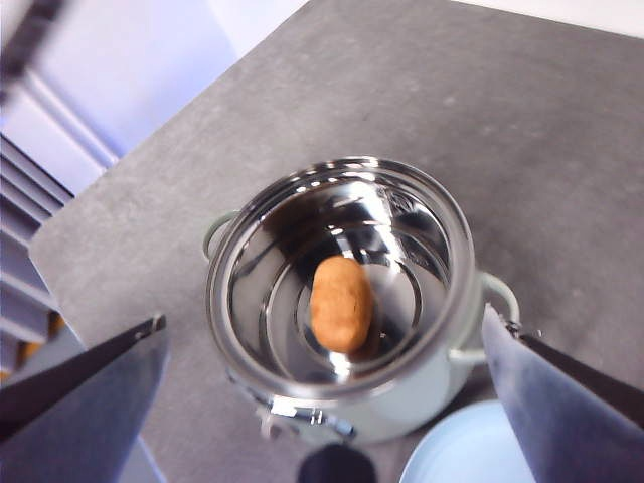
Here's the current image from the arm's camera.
**Question:** Were the steamer and the orange-brown potato swapped, would the camera then see the steamer to the right or left of the orange-brown potato?
**Answer:** Right

**Question:** If a crop box centered on the steamer were slid until it was centered on the orange-brown potato, would it slide right or left?
**Answer:** Right

